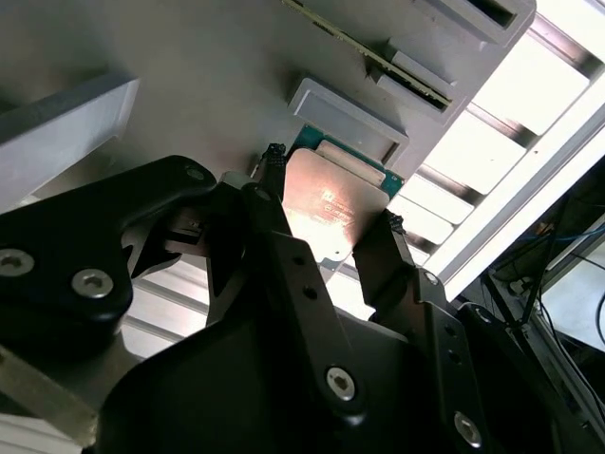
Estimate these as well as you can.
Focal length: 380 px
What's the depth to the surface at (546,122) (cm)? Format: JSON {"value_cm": 18.8}
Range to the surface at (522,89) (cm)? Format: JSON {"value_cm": 18.0}
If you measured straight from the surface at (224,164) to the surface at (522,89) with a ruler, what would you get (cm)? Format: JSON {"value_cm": 15.2}
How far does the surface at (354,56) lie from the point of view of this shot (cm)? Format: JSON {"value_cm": 16.8}
